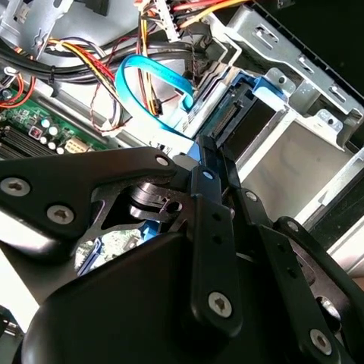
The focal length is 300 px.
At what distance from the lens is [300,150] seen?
0.247 meters

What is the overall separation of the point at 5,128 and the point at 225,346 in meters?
0.307

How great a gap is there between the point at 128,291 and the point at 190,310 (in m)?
0.015

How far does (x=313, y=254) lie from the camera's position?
4.20 inches

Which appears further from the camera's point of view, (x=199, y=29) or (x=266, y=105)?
(x=199, y=29)

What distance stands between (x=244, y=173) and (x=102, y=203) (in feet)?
0.332

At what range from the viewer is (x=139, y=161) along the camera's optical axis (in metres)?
0.107

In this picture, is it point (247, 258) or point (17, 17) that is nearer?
point (247, 258)

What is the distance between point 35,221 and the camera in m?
0.068

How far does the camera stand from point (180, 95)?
283mm

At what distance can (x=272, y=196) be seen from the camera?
254mm

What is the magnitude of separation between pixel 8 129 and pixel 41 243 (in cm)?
27.4

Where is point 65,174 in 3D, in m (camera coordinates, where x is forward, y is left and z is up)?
(0.084, 0.032, 0.002)

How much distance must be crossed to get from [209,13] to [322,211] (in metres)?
0.118

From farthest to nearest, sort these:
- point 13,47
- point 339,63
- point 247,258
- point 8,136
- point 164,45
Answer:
point 8,136 > point 13,47 > point 164,45 > point 339,63 > point 247,258

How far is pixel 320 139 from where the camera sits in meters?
0.223

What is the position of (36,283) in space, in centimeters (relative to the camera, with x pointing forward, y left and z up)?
(6.8, 3.3, -2.3)

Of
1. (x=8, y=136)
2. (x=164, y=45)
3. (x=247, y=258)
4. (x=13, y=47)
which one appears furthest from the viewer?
(x=8, y=136)

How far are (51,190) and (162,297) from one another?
3.9 cm

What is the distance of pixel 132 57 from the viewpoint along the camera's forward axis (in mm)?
175

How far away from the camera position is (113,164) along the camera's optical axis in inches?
3.86

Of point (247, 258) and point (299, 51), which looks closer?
point (247, 258)

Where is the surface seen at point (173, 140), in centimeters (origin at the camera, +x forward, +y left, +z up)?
(15.4, 0.4, 2.1)
